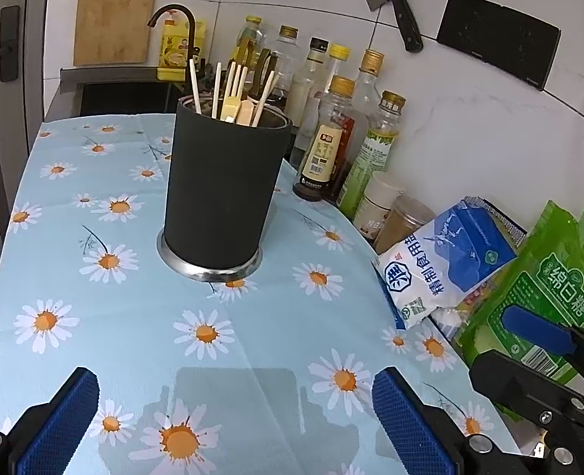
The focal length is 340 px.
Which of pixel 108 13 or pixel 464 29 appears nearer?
pixel 464 29

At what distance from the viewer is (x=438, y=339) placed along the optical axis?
0.38m

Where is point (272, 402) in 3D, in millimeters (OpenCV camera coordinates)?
(-12, 132, 253)

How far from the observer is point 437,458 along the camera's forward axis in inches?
2.63

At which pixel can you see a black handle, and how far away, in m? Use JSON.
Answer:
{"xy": [406, 20], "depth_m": 0.424}

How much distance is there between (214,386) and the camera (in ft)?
0.82

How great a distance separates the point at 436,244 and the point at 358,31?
40.8cm

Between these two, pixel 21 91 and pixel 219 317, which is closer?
pixel 219 317

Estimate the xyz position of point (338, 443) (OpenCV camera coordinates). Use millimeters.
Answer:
(43, 162, 238)

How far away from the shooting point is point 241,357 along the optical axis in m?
0.28

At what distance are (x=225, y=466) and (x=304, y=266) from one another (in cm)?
25.3

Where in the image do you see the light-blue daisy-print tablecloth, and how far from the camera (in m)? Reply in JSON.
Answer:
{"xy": [137, 349], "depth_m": 0.251}

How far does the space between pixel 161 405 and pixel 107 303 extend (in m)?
0.12

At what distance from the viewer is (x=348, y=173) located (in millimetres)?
550

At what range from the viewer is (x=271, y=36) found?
656 mm

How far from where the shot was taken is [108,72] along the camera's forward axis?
0.94 m

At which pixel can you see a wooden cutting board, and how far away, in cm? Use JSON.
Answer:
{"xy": [114, 15], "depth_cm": 84.0}

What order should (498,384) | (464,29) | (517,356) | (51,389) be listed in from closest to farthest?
(498,384) < (51,389) < (517,356) < (464,29)

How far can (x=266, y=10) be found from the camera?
0.77 meters

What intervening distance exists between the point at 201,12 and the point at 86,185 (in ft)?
3.08
